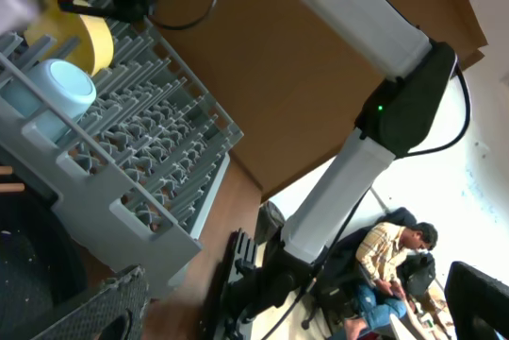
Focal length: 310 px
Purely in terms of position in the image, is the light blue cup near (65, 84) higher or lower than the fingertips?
Higher
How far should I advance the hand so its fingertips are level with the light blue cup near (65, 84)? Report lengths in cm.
About 26.0 centimetres
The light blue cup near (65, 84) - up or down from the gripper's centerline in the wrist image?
Up
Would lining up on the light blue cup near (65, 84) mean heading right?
No
